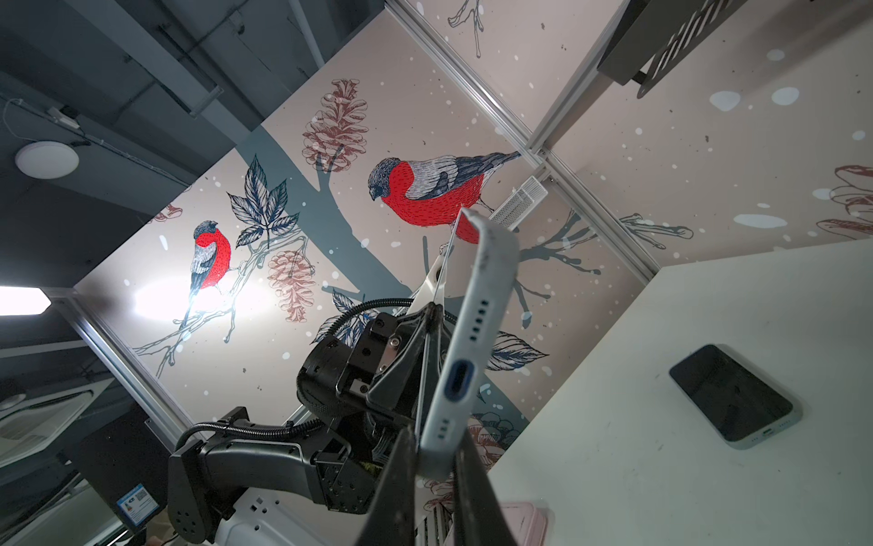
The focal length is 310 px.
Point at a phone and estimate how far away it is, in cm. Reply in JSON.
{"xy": [741, 404], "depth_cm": 35.3}
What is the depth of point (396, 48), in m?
0.81
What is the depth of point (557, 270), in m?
0.78
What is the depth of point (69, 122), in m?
1.75
